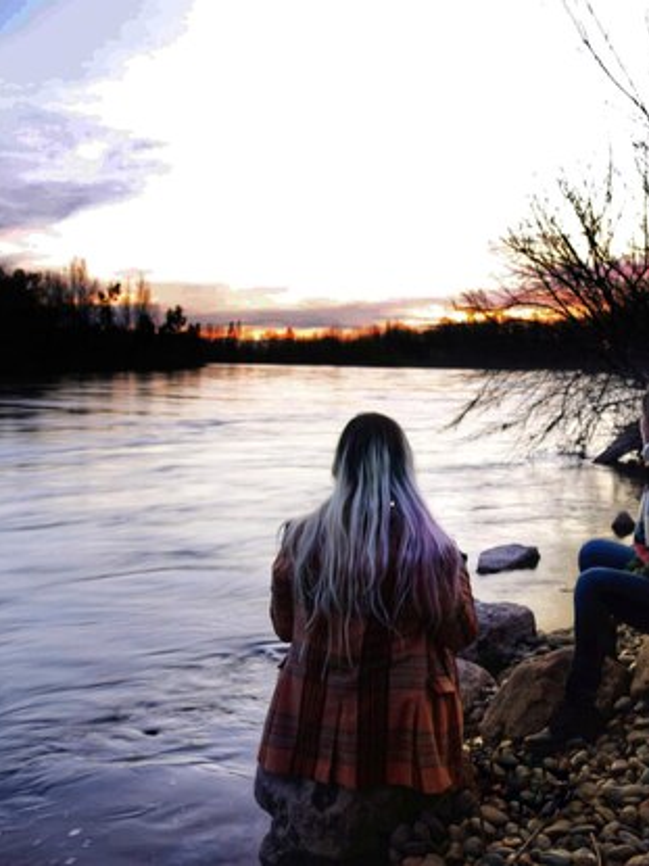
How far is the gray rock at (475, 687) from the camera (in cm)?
619.1
